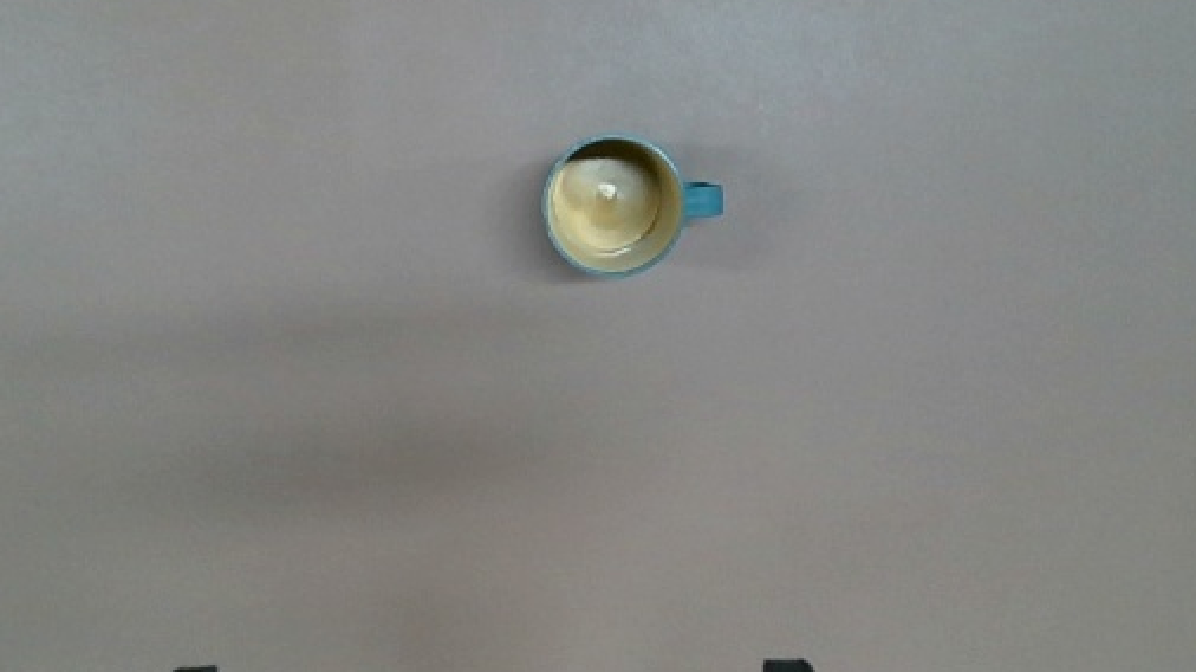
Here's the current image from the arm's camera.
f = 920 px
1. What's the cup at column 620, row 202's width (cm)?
9.2cm
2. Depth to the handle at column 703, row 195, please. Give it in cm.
59.1cm
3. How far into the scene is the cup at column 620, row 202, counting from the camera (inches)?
24.2in
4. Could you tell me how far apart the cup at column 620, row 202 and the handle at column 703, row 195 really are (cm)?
5.6cm
